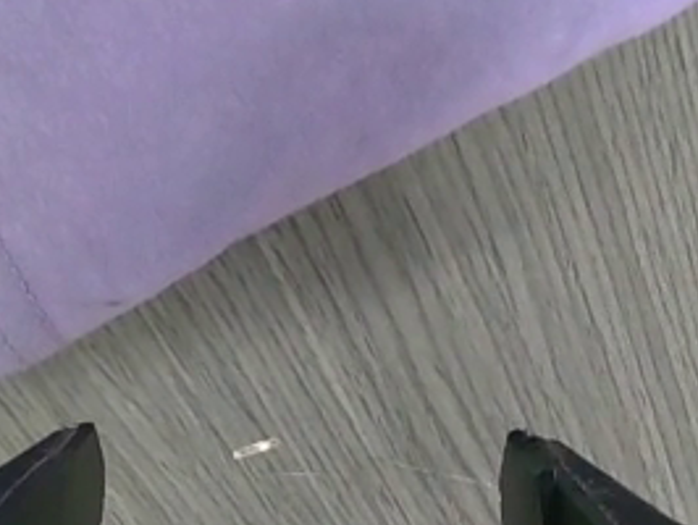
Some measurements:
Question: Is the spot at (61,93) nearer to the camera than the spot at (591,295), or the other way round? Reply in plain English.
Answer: The spot at (61,93) is closer.

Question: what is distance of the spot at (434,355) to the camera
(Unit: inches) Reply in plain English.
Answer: It's roughly 7.5 inches from the lens.

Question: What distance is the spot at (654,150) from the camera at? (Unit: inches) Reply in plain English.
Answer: The camera is 7.4 inches from the spot at (654,150).

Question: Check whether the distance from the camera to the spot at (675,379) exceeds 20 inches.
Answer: No.

